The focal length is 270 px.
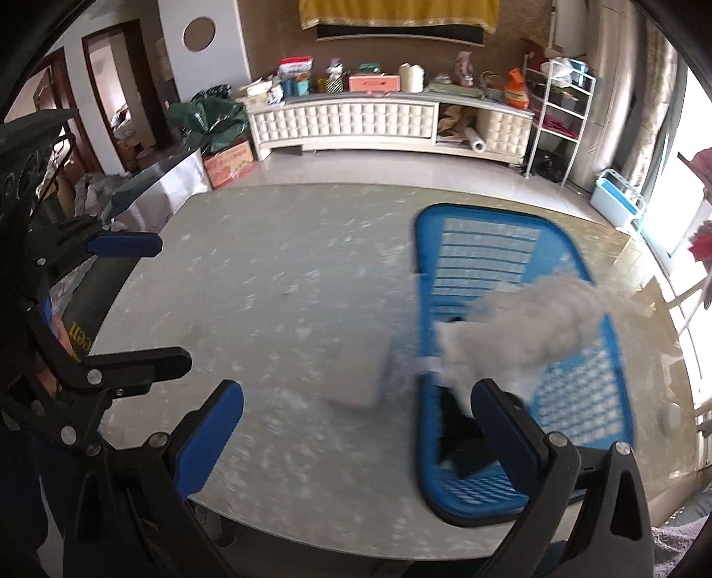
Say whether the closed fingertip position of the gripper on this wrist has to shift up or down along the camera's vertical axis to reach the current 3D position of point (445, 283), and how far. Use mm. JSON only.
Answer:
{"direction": "up", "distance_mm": 60}

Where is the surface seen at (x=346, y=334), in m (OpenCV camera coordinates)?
(-0.013, 0.038, 0.325)

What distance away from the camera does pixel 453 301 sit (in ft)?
1.09

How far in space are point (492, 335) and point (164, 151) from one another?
378.2 centimetres

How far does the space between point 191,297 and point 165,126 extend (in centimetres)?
357.0

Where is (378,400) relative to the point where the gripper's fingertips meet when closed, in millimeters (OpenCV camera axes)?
(21, 67, 146)

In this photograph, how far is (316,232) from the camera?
1.437 feet

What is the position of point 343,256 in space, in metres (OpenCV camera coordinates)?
(-0.020, -0.069, 0.401)

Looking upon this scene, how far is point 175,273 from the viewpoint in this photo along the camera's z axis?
407mm

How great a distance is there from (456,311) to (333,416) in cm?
19.3

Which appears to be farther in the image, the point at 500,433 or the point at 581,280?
the point at 581,280

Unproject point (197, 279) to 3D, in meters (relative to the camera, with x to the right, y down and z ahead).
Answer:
(-0.266, -0.039, 0.395)

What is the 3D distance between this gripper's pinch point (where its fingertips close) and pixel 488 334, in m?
0.10

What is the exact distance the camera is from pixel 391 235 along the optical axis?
424 mm

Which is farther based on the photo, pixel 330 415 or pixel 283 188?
pixel 283 188

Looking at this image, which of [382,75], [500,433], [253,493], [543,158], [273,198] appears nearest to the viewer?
[500,433]

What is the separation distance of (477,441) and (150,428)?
0.39 meters

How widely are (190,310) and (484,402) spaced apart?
404 mm

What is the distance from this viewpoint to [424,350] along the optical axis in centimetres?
16.5

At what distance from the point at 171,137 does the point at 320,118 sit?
100.36 inches

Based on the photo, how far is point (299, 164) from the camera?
147.9 centimetres

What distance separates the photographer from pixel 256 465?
236mm

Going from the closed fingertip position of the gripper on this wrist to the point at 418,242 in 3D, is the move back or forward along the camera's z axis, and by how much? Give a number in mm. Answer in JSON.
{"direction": "forward", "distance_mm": 92}

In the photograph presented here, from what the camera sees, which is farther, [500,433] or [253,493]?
[253,493]

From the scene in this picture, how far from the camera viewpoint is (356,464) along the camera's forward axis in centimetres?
23.7

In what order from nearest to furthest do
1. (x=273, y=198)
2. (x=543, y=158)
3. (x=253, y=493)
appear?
(x=253, y=493) → (x=273, y=198) → (x=543, y=158)

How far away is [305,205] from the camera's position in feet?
1.60
